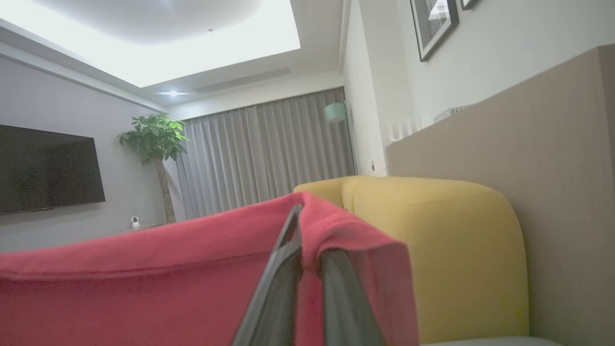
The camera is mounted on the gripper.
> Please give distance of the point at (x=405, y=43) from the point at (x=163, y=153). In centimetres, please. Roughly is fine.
325 centimetres
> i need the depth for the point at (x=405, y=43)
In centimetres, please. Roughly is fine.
173 centimetres
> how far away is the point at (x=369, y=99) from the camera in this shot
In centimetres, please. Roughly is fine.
204 centimetres
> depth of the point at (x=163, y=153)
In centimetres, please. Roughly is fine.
333 centimetres
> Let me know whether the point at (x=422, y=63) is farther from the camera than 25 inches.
Yes
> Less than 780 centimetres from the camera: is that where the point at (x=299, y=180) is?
Yes
